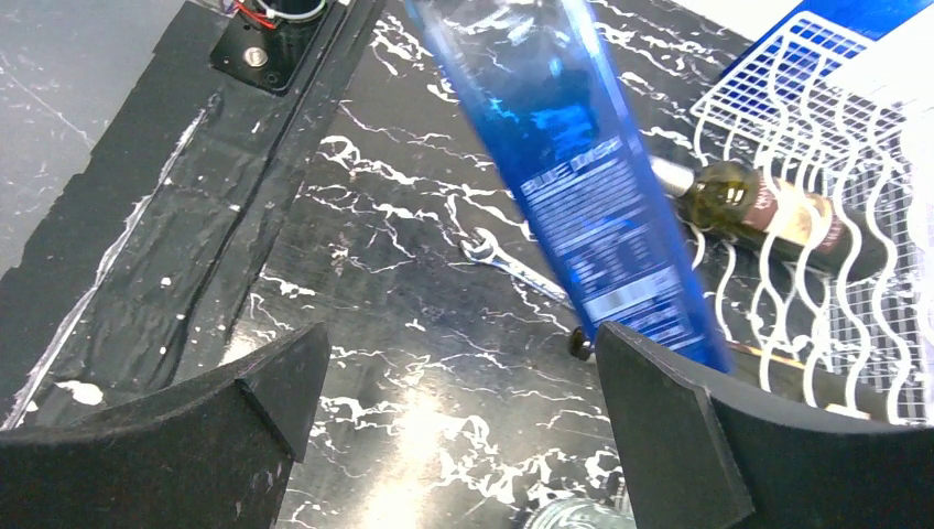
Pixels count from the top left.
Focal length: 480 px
**Question:** Is the metal spanner leftward or rightward of the gripper?
**Answer:** right

**Question:** Tell me the along-axis distance from the gripper's tips to the blue bottle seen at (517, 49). Answer in cm.
**Answer:** 9.9

**Question:** What lateral correction lines the TCP up with the blue bottle? Answer in cm.
**Answer:** right 2.2

**Question:** Along the approach vector, what's the offset from the TCP to the metal spanner? Answer in cm.
**Answer:** 21.1

